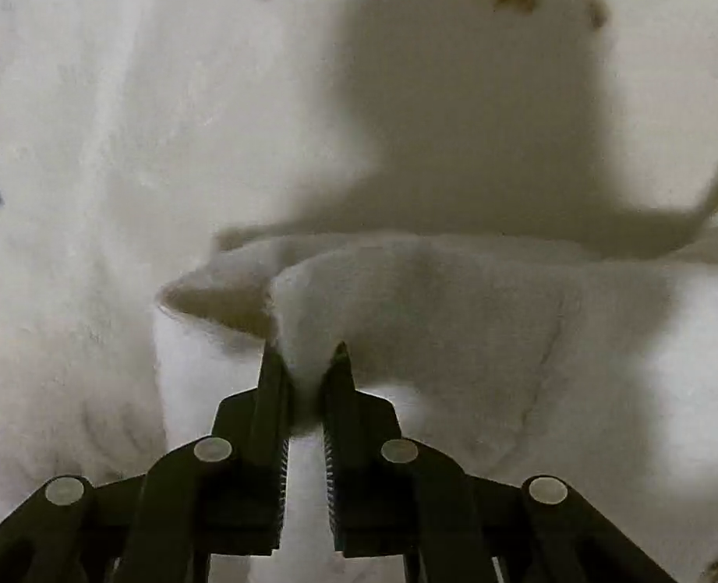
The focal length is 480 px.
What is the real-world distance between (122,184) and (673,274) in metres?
0.17

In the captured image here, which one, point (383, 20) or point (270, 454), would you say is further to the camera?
point (383, 20)

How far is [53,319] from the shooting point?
0.464 ft

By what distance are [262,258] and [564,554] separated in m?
0.10

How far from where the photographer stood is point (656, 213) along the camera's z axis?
132 millimetres

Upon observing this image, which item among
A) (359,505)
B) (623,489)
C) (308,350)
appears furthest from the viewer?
(623,489)

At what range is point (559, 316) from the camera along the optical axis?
0.12 metres

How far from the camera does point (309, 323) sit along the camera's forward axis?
0.373 feet

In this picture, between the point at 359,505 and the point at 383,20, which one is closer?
the point at 359,505

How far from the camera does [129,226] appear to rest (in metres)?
0.14

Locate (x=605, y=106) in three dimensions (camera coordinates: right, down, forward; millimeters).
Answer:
(77, -53, 125)

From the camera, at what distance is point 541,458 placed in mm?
140

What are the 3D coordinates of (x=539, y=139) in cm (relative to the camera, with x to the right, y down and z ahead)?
(5.4, -4.3, 13.0)

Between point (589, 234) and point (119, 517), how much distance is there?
0.459ft

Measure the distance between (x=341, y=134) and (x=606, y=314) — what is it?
9.3 cm

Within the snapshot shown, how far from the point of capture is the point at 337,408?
93 millimetres

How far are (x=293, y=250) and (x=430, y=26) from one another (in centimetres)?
7.7

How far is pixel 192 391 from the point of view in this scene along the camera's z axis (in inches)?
5.49

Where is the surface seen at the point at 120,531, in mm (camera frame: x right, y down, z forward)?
(-37, 41, 64)

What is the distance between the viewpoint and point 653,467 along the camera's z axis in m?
0.14

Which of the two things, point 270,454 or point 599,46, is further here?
point 599,46

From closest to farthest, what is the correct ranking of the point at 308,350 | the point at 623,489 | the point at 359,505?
the point at 359,505, the point at 308,350, the point at 623,489

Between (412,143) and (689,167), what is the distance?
95 mm
